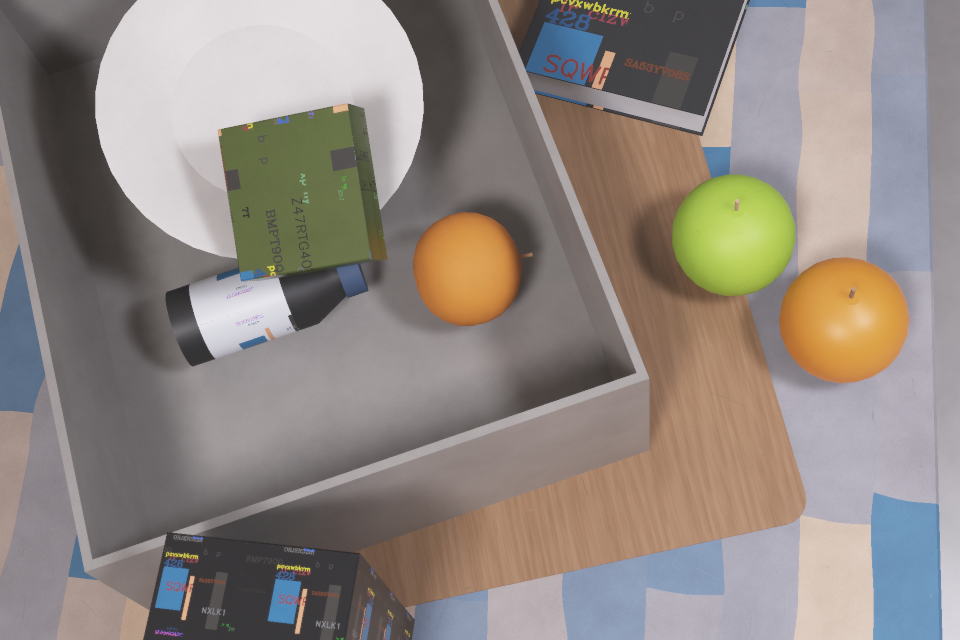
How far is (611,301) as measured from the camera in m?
0.72

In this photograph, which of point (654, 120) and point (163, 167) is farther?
point (654, 120)

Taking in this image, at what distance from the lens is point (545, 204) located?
0.87m

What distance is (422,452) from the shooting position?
69.5cm

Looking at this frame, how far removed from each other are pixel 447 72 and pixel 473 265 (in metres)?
0.19

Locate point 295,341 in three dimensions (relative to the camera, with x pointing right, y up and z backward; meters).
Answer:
(-0.115, -0.013, -0.856)

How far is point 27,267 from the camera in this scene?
76.3cm

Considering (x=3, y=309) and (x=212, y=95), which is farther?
(x=3, y=309)

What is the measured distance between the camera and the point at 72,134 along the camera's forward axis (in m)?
0.94

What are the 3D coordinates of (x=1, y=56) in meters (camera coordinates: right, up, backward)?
(-0.295, 0.162, -0.849)

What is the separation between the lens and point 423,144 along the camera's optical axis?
0.90 m

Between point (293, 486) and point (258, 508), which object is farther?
point (293, 486)

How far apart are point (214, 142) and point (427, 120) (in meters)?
0.16

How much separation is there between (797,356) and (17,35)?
54.3cm

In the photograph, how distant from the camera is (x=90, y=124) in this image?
937 millimetres

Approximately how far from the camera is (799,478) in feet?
2.59

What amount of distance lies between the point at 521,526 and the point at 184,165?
0.29 m
